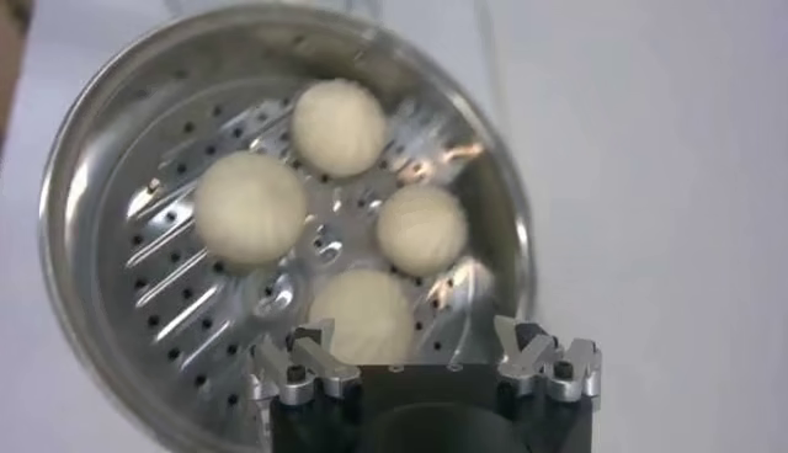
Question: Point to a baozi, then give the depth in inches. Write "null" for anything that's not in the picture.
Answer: (249, 207), 9.8 inches

